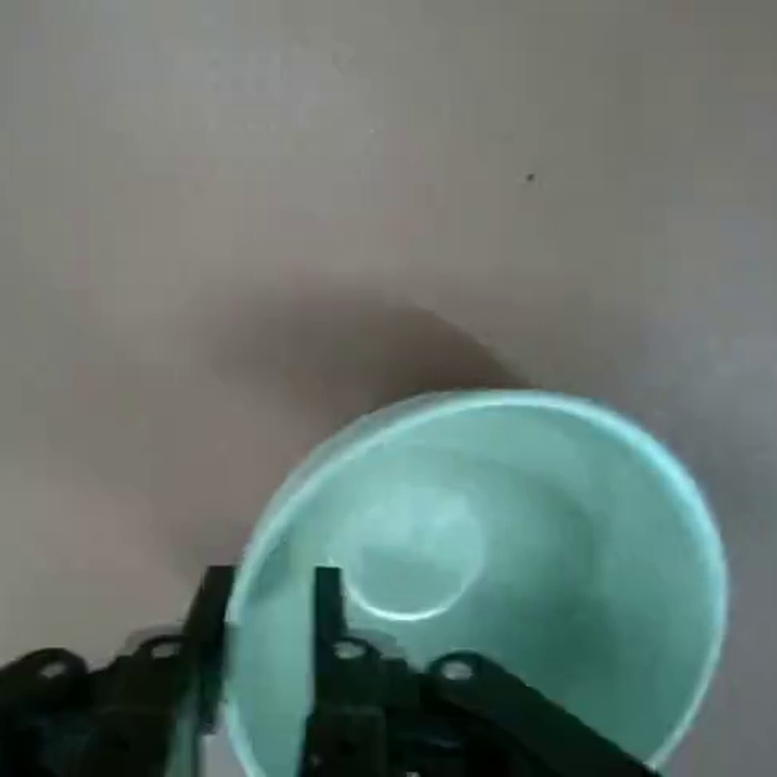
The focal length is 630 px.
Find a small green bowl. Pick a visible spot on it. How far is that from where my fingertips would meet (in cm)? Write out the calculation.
Where the fingertips would meet: pixel (275, 601), depth ~ 15.6 cm
Small green bowl: pixel (517, 526), depth ~ 17.7 cm
Forward = object depth - fingertip depth = 17.7 - 15.6 = 2.1 cm
Right of the fingertips ~ 6.7 cm
Down from the fingertips ~ -1.4 cm
Distance = sqrt(forward**2 + right**2 + down**2) = sqrt(2.1**2 + 6.7**2 + (-1.4)**2) = 7.2 cm
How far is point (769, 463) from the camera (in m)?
0.183
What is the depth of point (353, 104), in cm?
17.1
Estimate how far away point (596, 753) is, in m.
0.084
